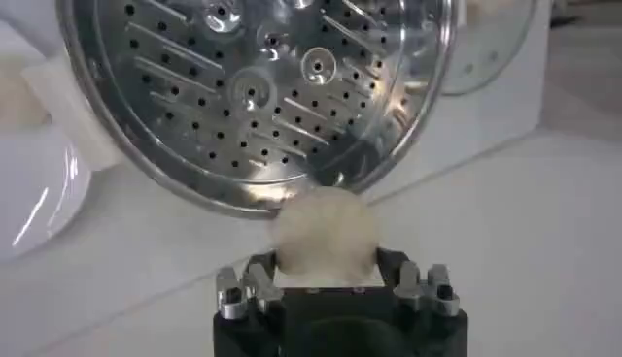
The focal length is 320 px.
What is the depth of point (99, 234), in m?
0.45
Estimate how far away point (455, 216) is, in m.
0.52
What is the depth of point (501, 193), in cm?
54.2
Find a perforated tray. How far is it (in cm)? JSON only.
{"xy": [261, 83], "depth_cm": 30.8}
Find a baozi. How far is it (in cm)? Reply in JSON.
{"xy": [324, 233], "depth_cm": 19.8}
